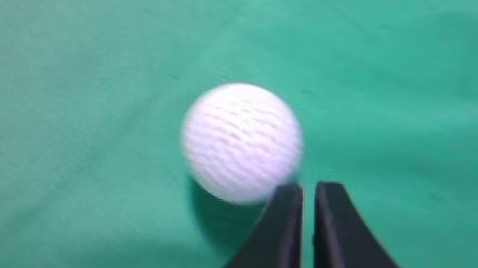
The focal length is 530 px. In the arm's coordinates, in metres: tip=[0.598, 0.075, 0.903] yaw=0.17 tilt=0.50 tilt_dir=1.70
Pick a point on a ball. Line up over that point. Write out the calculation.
Ball: at (243, 142)
Spot straight below the gripper: (303, 195)
Gap right in the image ≈ -0.020 m
Gap up in the image ≈ 0.020 m
Image right, in the arm's axes = (cos(yaw), sin(yaw)) = (cos(0.17), sin(0.17)) = (0.986, 0.169)
Image up, in the arm's axes = (-sin(yaw), cos(yaw)) = (-0.169, 0.986)
Move = gap right × image right + gap up × image up = -0.020 × (0.986, 0.169) + 0.020 × (-0.169, 0.986) = (-0.023, 0.016) m
New position = tip + move = (0.598, 0.075) + (-0.023, 0.016) = (0.575, 0.091) m
Length of the move = √((-0.023)² + 0.016²) = 0.028 m
Lined up to begin with (within 0.02 m)? 0.028 ≥ 0.02, so no
